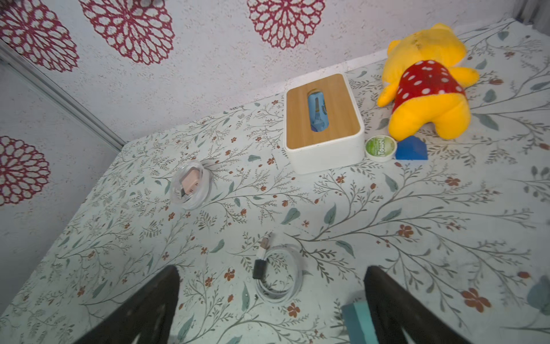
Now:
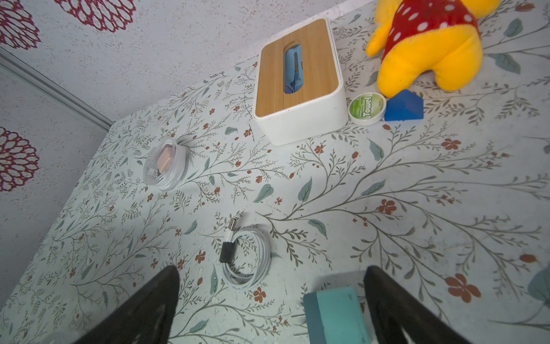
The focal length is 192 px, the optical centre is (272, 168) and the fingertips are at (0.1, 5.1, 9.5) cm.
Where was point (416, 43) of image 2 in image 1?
[421, 102]
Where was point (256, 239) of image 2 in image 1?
[288, 258]
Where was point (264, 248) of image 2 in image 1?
[297, 265]
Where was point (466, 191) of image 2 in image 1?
[469, 219]
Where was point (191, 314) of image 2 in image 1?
[222, 331]
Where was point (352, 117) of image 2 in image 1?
[368, 155]
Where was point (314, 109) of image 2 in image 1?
[339, 146]
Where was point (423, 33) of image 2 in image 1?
[426, 96]
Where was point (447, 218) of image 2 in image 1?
[456, 241]
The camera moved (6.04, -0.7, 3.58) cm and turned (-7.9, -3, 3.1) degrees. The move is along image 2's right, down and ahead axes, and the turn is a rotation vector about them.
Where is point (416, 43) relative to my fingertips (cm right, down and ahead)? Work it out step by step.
In image 1: (421, 102)
Lens distortion: small
Corrected for the turn = (421, 102) rotated by (7.9, 3, -3.1) degrees = (443, 57)
Shift in x = 443 − 416 = 27 px
Pixels from centre = 443 − 272 = 171 px
Depth = (focal length × move right − pixels from centre × move ahead) / shift = (192 × 6.04 − 171 × 3.58) / 27 = (1159.68 − 612.18) / 27 = 547.5 / 27 = 20.3 cm
Right of the camera ≈ 15.3 cm
Down from the camera ≈ -12.3 cm
Offset = (right, down, depth) − fingertips = (15.3, -12.3, 20.3) − (0.1, 5.1, 9.5) = (15.2, -17.4, 10.8) cm
Between the fingers? no
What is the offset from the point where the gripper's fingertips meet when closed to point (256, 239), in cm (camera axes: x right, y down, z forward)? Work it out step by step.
In image 1: (288, 258)
Lens distortion: small
Corrected for the turn = (288, 258) rotated by (7.9, 3, -3.1) degrees = (301, 227)
Shift in x = 301 − 256 = 45 px
Pixels from centre = 301 − 272 = 29 px
Depth = (focal length × move right − pixels from centre × move ahead) / shift = (192 × 6.04 − 29 × 3.58) / 45 = (1159.68 − 103.82) / 45 = 1055.86 / 45 = 23.5 cm
Right of the camera ≈ -2.0 cm
Down from the camera ≈ 8.1 cm
Offset = (right, down, depth) − fingertips = (-2.0, 8.1, 23.5) − (0.1, 5.1, 9.5) = (-2.1, 3.0, 14.0) cm
Between the fingers? no
